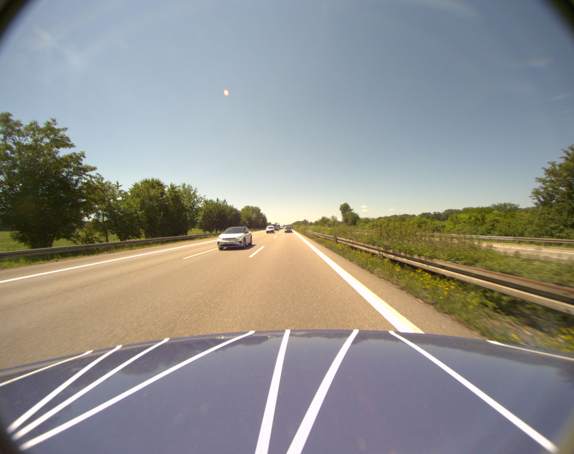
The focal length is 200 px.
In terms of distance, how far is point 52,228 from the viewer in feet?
48.8

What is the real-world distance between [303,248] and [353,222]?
227 ft

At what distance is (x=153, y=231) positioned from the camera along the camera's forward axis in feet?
82.1

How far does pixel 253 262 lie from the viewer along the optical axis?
376 inches

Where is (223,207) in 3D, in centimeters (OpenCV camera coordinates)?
(-1708, -578, 5336)

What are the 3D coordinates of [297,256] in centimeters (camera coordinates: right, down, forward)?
(53, 143, 1081)

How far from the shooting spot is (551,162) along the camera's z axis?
2041 centimetres

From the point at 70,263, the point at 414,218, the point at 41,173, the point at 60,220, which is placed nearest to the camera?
the point at 70,263

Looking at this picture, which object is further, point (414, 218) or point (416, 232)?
point (414, 218)

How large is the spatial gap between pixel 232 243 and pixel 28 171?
14.7m

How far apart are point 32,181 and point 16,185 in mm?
795

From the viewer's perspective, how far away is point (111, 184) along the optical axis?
22.5m

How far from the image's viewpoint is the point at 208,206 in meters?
48.8

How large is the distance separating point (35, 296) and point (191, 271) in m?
3.84

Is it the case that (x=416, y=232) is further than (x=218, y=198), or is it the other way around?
(x=218, y=198)

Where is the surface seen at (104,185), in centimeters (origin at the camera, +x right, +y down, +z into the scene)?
(-1938, -456, 2124)

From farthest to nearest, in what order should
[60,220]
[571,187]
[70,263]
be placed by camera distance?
[571,187] > [60,220] > [70,263]

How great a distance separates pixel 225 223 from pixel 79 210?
37055 mm

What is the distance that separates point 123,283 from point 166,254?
25.7ft

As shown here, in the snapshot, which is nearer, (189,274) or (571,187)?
(189,274)

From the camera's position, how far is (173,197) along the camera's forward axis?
29773mm

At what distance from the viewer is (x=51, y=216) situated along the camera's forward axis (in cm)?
1459

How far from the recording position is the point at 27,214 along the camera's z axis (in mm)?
13831
